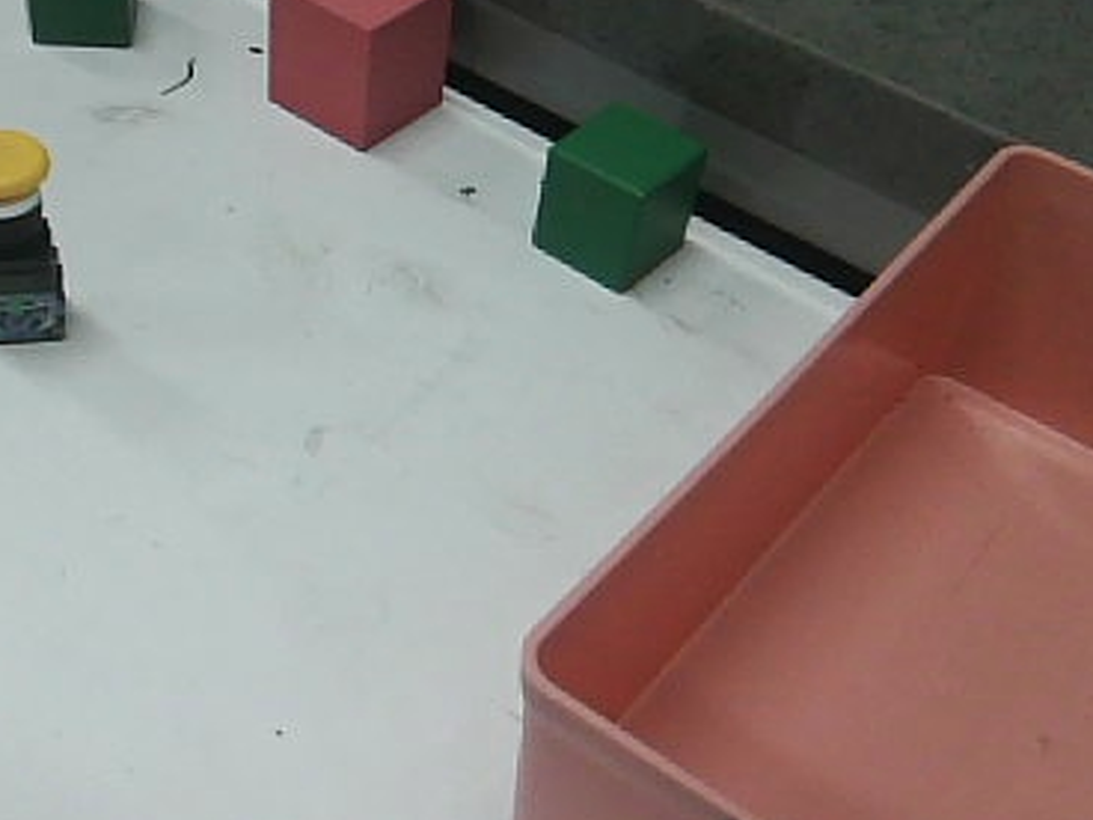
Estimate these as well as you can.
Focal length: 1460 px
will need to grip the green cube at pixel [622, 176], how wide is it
About 67 mm.

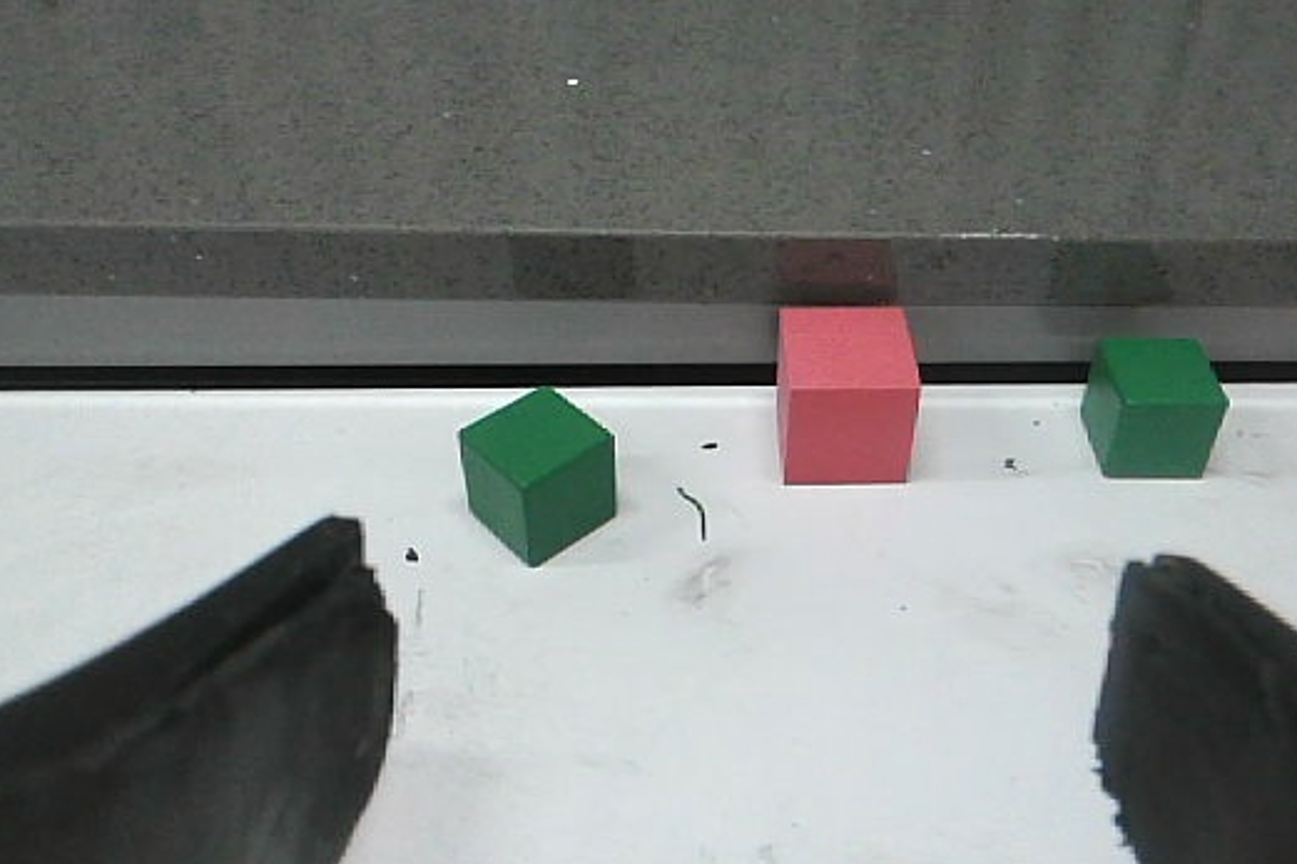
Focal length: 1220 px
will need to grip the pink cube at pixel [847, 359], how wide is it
About 62 mm.

